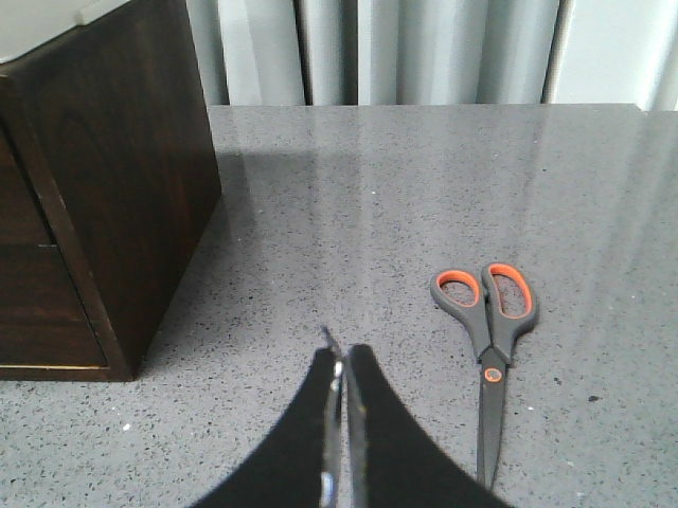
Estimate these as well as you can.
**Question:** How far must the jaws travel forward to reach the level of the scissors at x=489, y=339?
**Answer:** 8.3 inches

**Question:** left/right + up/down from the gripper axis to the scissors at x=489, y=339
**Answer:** right: 4.1 inches, down: 4.6 inches

